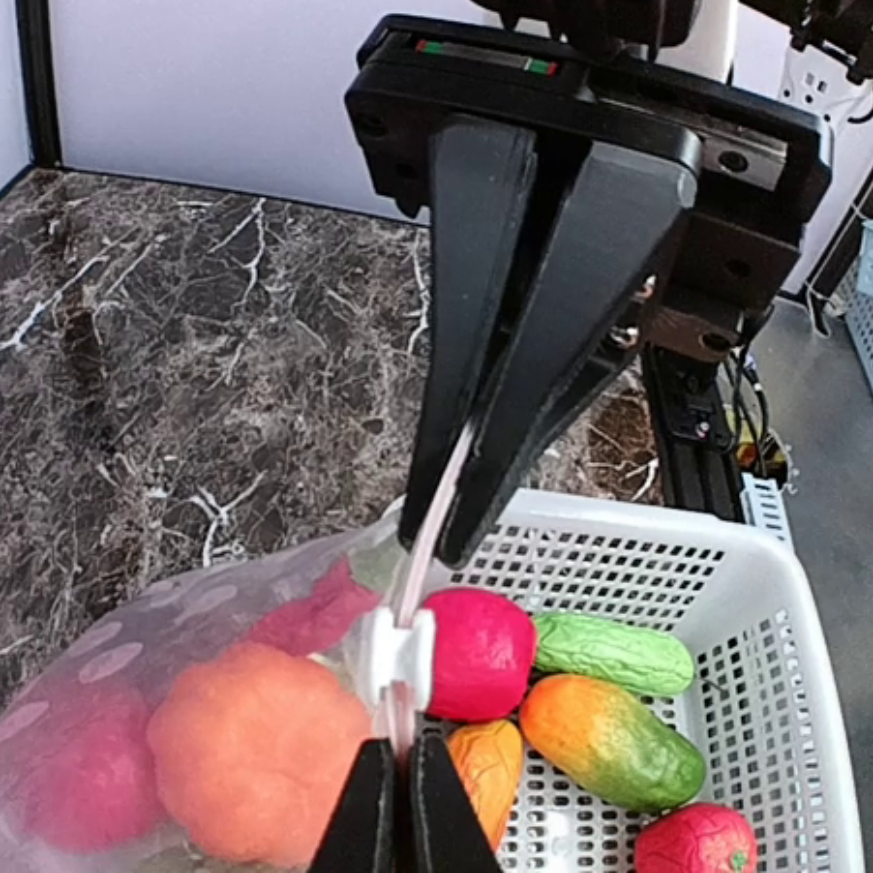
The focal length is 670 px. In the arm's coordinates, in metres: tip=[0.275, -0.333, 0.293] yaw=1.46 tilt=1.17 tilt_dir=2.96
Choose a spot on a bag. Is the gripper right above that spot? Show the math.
Bag: at (196, 728)
Where the gripper would land: (312, 866)
Offset right in the image ≈ -0.047 m
Offset up in the image ≈ 0.031 m
Image right, in the arm's axes = (cos(yaw), sin(yaw)) = (cos(1.46), sin(1.46)) = (0.111, 0.994)
Image up, in the arm's axes = (-sin(yaw), cos(yaw)) = (-0.994, 0.111)
Move = offset right × image right + offset up × image up = -0.047 × (0.111, 0.994) + 0.031 × (-0.994, 0.111) = (-0.036, -0.043) m
New position = tip + move = (0.275, -0.333) + (-0.036, -0.043) = (0.239, -0.376) m
Length of the move = √((-0.036)² + (-0.043)²) = 0.056 m
Lined up (within 0.02 m)? 0.056 ≥ 0.02, so no
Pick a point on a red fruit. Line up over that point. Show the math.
Red fruit: at (699, 839)
Where the gripper would land: (312, 866)
Offset right in the image ≈ 0.192 m
Offset up in the image ≈ -0.004 m
Image right, in the arm's axes = (cos(yaw), sin(yaw)) = (cos(1.46), sin(1.46)) = (0.111, 0.994)
Image up, in the arm's axes = (-sin(yaw), cos(yaw)) = (-0.994, 0.111)
Move = offset right × image right + offset up × image up = 0.192 × (0.111, 0.994) + (-0.004) × (-0.994, 0.111) = (0.025, 0.190) m
New position = tip + move = (0.275, -0.333) + (0.025, 0.190) = (0.300, -0.143) m
Length of the move = √(0.025² + 0.190²) = 0.192 m
Lined up to begin with (within 0.02 m)? 0.192 ≥ 0.02, so no
